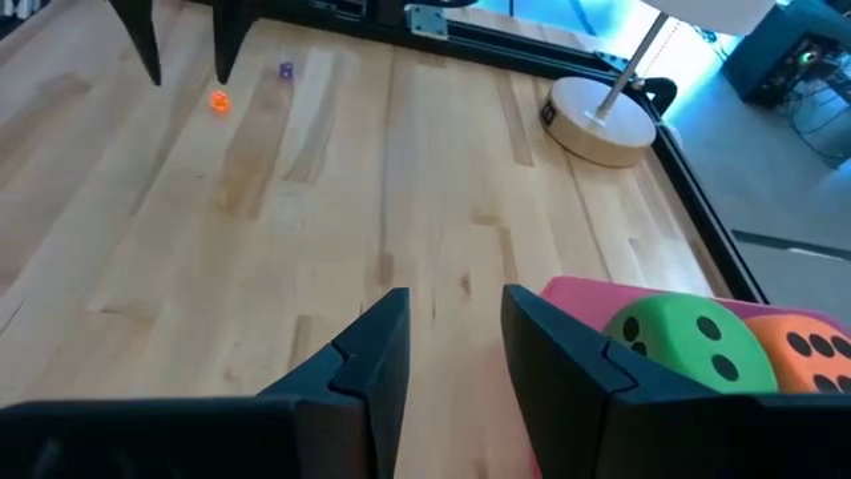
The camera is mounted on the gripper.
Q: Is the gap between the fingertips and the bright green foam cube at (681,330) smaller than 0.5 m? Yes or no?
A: yes
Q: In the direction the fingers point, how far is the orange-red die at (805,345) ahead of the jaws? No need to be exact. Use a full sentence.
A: Depth-wise, along the approach, the orange-red die at (805,345) lies in front of the fingers by 0.15 m.
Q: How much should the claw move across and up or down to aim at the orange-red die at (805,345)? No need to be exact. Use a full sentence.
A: The lateral and vertical move bringing the gripper in line with the orange-red die at (805,345) is 0.24 m right and 0.11 m down.
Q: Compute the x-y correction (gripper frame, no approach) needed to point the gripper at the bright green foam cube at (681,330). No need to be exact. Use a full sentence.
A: To line the gripper up with the bright green foam cube at (681,330) in its own frame, it should move 0.15 m right and 0.09 m down.
